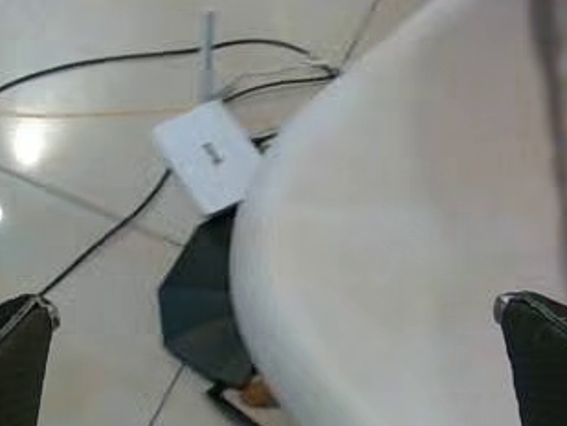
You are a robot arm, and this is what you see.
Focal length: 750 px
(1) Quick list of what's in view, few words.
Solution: White router-like box, cables, dark folded-looking panelled item, large pale surface, tiled floor, gripper fingers
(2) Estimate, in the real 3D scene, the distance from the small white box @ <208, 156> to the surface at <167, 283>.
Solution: 0.17 meters.
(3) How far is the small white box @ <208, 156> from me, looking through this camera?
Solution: 0.93 meters.
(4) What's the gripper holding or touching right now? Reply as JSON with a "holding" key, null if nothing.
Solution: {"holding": null}
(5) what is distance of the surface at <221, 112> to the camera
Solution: 0.98 meters.
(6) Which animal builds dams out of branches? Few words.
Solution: The beaver
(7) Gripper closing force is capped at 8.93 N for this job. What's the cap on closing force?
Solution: The closing force is capped at 8.93 N.
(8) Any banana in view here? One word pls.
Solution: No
